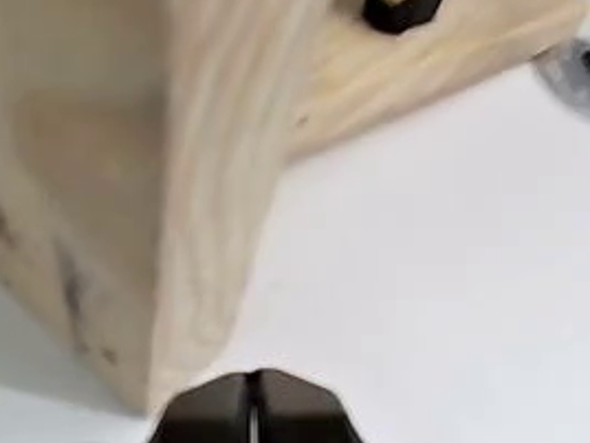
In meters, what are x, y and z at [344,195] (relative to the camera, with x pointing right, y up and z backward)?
(0.014, 0.007, -0.199)

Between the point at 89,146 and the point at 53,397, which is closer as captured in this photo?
the point at 89,146

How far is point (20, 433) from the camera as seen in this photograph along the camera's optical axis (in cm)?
12.4

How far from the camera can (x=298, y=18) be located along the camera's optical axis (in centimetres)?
9.5

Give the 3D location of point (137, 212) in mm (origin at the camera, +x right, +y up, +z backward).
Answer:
(-23, 1, -98)

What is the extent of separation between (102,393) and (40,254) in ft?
0.11

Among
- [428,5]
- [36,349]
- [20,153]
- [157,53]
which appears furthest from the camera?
[428,5]

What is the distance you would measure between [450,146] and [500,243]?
40 mm

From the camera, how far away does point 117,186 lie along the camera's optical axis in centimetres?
9.8

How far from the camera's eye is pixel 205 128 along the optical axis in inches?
3.59

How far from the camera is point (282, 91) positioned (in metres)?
0.10

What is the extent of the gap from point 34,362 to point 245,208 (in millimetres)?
62

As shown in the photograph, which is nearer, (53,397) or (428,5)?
(53,397)

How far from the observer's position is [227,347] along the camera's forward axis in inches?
5.94

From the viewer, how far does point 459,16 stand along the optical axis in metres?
0.25

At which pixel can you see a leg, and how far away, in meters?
(441,27), 0.239 meters

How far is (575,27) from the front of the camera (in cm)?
29.2

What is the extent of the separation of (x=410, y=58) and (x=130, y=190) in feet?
0.48
